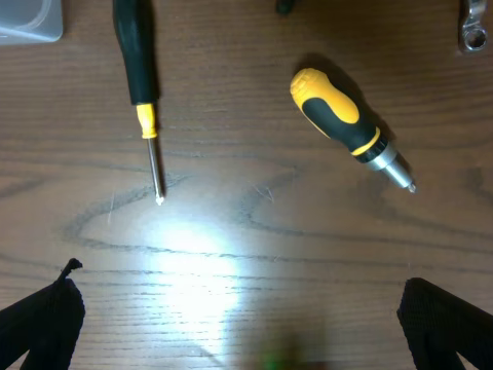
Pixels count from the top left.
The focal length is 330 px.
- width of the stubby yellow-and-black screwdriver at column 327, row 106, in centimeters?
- Maybe 2.5 cm.
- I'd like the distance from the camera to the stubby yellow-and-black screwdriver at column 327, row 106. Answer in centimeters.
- Maybe 20.9 cm.
